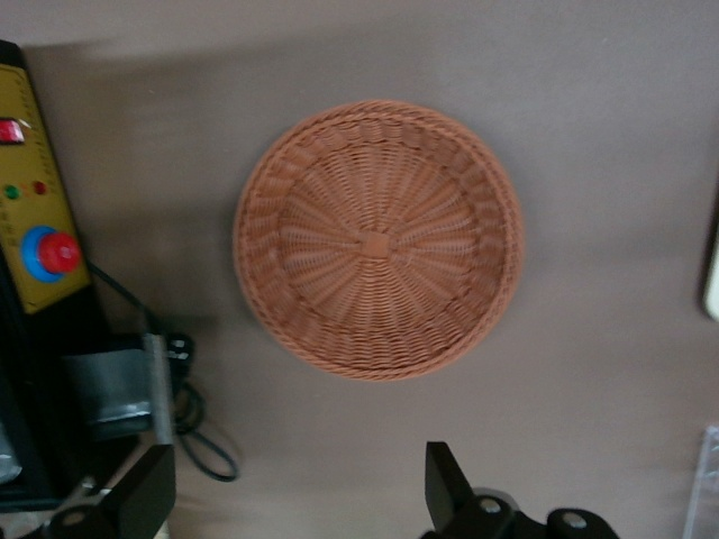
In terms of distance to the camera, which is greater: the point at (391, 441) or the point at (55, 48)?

The point at (391, 441).

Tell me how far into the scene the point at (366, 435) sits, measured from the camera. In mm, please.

575 mm.

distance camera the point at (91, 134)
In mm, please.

470 mm.

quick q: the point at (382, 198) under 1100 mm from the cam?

Yes.

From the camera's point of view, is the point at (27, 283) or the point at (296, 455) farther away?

The point at (296, 455).

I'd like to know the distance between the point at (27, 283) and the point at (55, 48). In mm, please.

243 mm.

